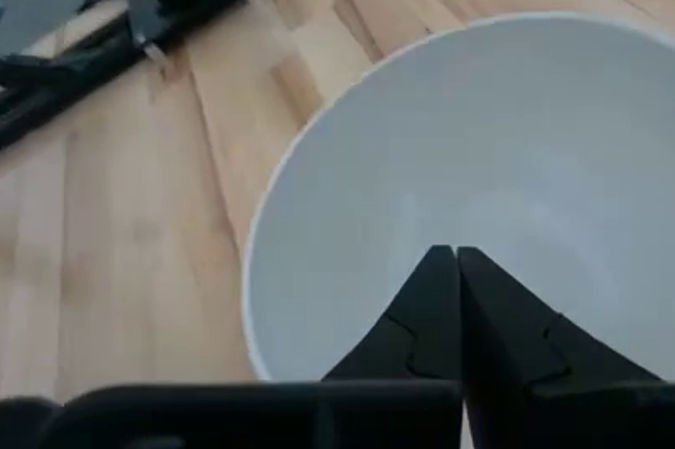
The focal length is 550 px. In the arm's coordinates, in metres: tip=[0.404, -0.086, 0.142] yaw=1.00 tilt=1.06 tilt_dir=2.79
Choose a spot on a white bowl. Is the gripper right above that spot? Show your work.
White bowl: at (513, 125)
Going straight down, the gripper lands at: (573, 435)
Gap right in the picture ≈ 0.007 m, after correcting for the viewing angle (in raw pixels, the point is left of the landing spot)
Gap up in the picture ≈ 0.087 m
Picture right, in the arm's axes = (cos(yaw), sin(yaw)) = (cos(1.00), sin(1.00)) = (0.540, 0.841)
Picture up, in the arm's axes = (-sin(yaw), cos(yaw)) = (-0.841, 0.540)
Move = gap right × picture right + gap up × picture up = 0.007 × (0.540, 0.841) + 0.087 × (-0.841, 0.540) = (-0.069, 0.053) m
Target = tip + move = (0.404, -0.086) + (-0.069, 0.053) = (0.335, -0.033) m
Distance to move = √((-0.069)² + 0.053²) = 0.087 m
Lined up (within 0.02 m)? 0.087 ≥ 0.02, so no
